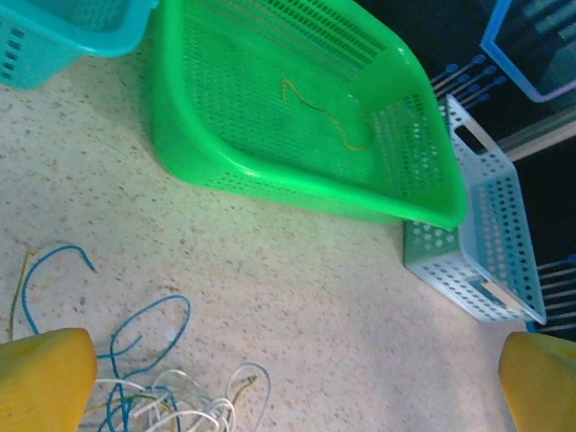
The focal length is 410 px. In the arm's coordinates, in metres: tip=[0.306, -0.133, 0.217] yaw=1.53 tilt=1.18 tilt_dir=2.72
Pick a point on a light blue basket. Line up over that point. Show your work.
Light blue basket: pixel (34, 9)
Going straight down, the gripper lands at: (45, 409)
Offset right in the picture ≈ -0.082 m
Offset up in the picture ≈ 0.158 m
Picture right, in the arm's axes = (cos(yaw), sin(yaw)) = (cos(1.53), sin(1.53)) = (0.041, 0.999)
Picture up, in the arm's axes = (-sin(yaw), cos(yaw)) = (-0.999, 0.041)
Move = offset right * picture right + offset up * picture up = -0.082 * (0.041, 0.999) + 0.158 * (-0.999, 0.041) = (-0.161, -0.075) m
New position = tip + move = (0.306, -0.133) + (-0.161, -0.075) = (0.145, -0.208) m
Distance to move = sqrt((-0.161)^2 + (-0.075)^2) = 0.178 m
Lined up before the move (within 0.02 m)? 0.178 >= 0.02, so no
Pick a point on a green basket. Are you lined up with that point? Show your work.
Green basket: pixel (293, 101)
Going straight down, the gripper lands at: (45, 409)
Offset right in the picture ≈ 0.163 m
Offset up in the picture ≈ 0.336 m
Picture right, in the arm's axes = (cos(yaw), sin(yaw)) = (cos(1.53), sin(1.53)) = (0.041, 0.999)
Picture up, in the arm's axes = (-sin(yaw), cos(yaw)) = (-0.999, 0.041)
Move = offset right * picture right + offset up * picture up = 0.163 * (0.041, 0.999) + 0.336 * (-0.999, 0.041) = (-0.329, 0.177) m
New position = tip + move = (0.306, -0.133) + (-0.329, 0.177) = (-0.023, 0.044) m
Distance to move = sqrt((-0.329)^2 + 0.177^2) = 0.374 m
Lined up (within 0.02 m)? 0.374 >= 0.02, so no
